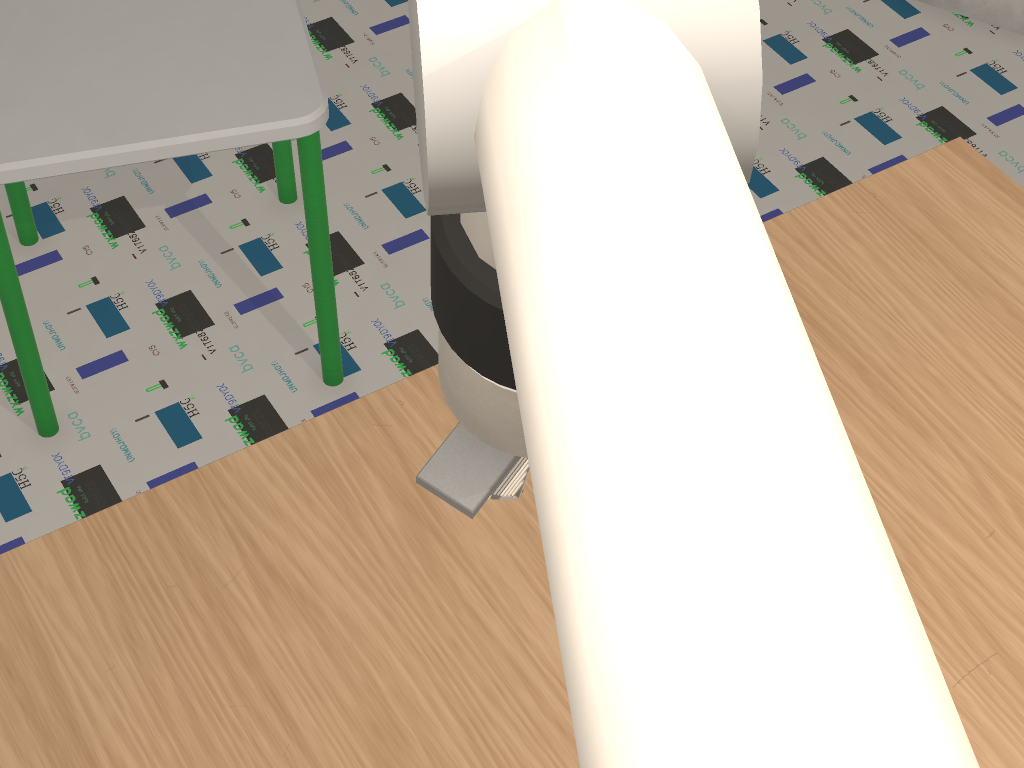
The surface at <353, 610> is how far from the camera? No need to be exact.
108 centimetres.
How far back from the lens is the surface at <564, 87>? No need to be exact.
41 centimetres.
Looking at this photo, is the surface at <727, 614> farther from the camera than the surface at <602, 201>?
No.
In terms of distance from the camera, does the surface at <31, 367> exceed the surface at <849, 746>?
Yes.
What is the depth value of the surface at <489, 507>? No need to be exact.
113 centimetres.
